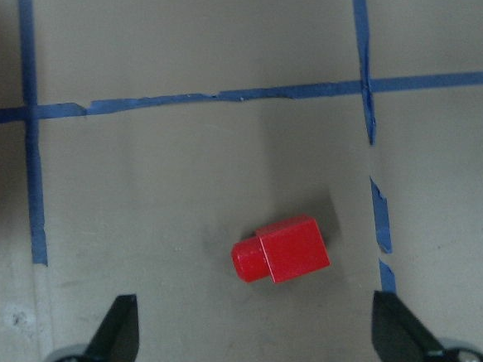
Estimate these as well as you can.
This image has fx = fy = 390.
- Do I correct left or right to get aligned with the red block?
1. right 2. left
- 1
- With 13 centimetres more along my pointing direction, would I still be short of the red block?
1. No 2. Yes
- 1
